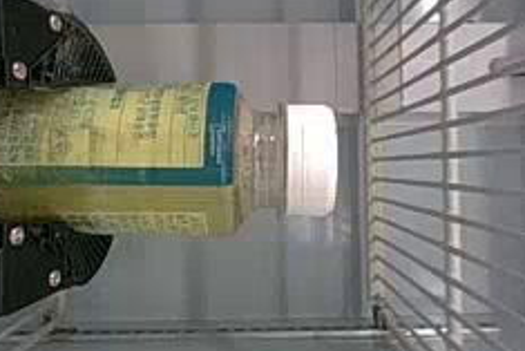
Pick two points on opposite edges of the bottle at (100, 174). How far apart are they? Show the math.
Real span ≈ 4.8 cm
Endpoints: (100, 88), (100, 231)
Span in pixels = 231 − 88 = 143 px
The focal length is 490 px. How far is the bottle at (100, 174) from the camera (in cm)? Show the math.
Depth = focal length × real span / span in pixels = 490 × 4.8 / 143 = 16.4 cm
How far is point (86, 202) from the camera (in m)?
0.16
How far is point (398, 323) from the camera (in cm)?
39.8
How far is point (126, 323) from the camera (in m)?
0.44
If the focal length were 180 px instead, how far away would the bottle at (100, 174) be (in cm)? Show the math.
Depth = focal length × real span / span in pixels = 180 × 4.8 / 143 = 6.0 cm
